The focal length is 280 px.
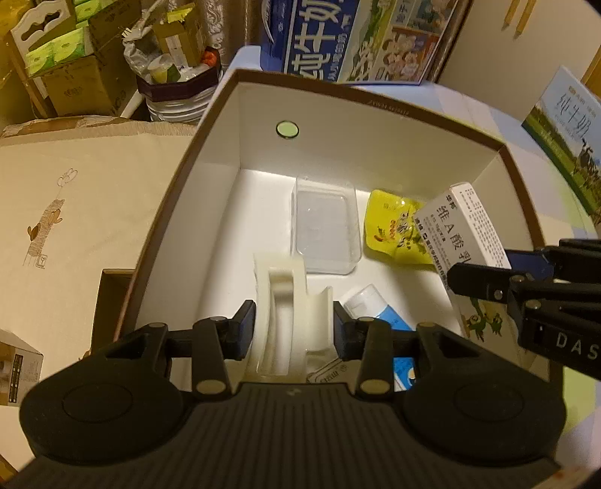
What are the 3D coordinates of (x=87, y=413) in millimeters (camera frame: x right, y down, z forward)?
(-47, 39, 40)

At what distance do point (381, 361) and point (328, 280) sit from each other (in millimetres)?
165

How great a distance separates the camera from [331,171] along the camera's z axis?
10.40 inches

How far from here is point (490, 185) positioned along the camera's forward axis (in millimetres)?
209

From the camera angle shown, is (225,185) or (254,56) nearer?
(225,185)

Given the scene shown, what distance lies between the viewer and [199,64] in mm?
749

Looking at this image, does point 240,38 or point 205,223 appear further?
point 240,38

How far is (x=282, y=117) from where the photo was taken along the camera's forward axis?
215 mm

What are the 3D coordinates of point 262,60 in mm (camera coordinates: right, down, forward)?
(-48, -271, 363)

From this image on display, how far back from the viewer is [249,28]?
1.060 m

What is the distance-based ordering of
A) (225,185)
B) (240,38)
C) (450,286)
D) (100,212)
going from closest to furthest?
(450,286), (225,185), (100,212), (240,38)

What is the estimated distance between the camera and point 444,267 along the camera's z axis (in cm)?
15.5

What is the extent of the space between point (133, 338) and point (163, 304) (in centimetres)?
5.5

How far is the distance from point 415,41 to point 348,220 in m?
0.325

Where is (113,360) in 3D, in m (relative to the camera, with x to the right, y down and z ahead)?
(-0.052, 0.035, 0.062)

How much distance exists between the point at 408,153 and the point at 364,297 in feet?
0.428

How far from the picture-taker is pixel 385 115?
0.196 m

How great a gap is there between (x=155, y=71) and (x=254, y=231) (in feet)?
2.511

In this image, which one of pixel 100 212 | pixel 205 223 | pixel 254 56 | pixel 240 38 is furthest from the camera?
pixel 240 38

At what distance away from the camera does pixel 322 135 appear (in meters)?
0.226

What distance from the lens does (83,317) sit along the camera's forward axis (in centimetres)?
42.2

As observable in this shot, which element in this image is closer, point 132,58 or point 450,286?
point 450,286

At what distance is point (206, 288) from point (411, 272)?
183 mm
